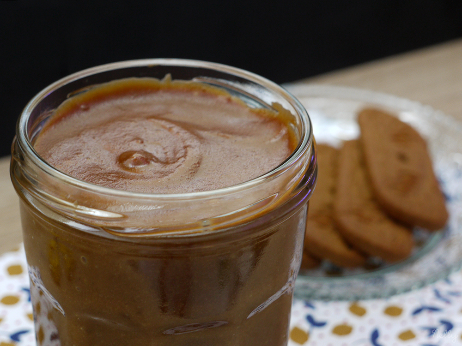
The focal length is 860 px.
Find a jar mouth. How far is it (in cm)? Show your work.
Pixel: (164, 68)
Opposite edges: (18, 121), (307, 116)
Size in the image = √((307 − 18)² + (121 − 116)²) = 289 px
Actual size ≈ 7.9 cm
Distance = focal length × actual size ÷ size in the image = 860 × 7.9 ÷ 289 = 23.5 cm
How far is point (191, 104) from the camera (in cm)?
24.9
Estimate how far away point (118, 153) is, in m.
0.224
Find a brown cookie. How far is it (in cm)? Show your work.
Pixel: (323, 216)
Opposite edges: (319, 144), (332, 262)
Size in the image = √((332 − 319)² + (262 − 144)²) = 119 px
Actual size ≈ 4.7 cm
Distance = focal length × actual size ÷ size in the image = 860 × 4.7 ÷ 119 = 34.0 cm
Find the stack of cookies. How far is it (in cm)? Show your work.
Pixel: (372, 196)
Opposite edges: (331, 262), (412, 128)
Size in the image = √((412 − 331)² + (262 − 128)²) = 157 px
Actual size ≈ 6.5 cm
Distance = focal length × actual size ÷ size in the image = 860 × 6.5 ÷ 157 = 35.6 cm
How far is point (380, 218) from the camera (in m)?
0.351
